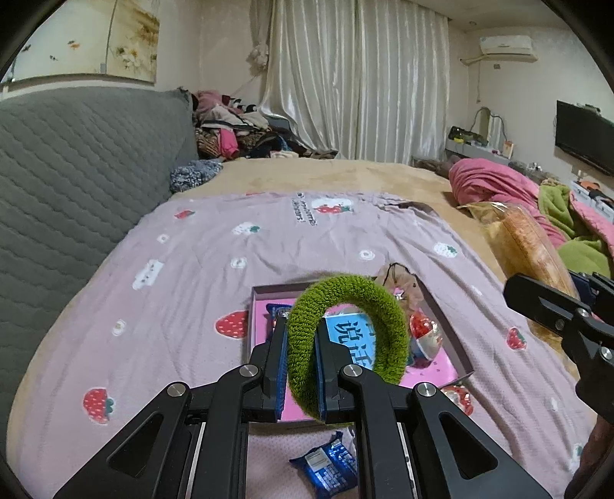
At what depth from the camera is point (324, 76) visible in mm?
1873

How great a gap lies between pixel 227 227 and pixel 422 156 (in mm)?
2854

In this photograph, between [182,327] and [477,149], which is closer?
[182,327]

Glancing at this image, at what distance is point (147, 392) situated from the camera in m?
0.232

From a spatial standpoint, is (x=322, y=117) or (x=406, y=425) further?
(x=322, y=117)

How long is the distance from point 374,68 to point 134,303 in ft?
9.345

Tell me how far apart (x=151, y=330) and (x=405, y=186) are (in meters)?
1.100

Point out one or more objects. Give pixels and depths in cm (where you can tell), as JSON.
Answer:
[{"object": "beige scrunchie", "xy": [403, 282], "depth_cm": 36.0}, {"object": "grey quilted headboard", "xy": [77, 161]}, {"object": "green fuzzy hair ring", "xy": [368, 303]}, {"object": "strawberry-print sheet", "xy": [230, 246], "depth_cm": 52.2}, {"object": "red-and-white foil egg", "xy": [424, 338], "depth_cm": 28.2}, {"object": "blue card", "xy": [347, 330], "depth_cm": 35.0}]

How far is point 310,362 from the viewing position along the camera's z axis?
105mm

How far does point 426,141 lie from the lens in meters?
2.392

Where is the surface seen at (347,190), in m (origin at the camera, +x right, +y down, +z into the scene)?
(0.175, -0.289, 0.901)

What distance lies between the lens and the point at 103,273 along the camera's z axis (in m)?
0.418

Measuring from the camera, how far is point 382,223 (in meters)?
0.626

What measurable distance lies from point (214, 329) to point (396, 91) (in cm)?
288.8

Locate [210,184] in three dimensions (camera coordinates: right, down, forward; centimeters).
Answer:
(-43.1, -36.7, 100.8)

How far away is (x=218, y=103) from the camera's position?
1428mm

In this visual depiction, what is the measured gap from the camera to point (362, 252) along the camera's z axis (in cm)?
50.8

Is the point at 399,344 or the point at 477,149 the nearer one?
the point at 399,344
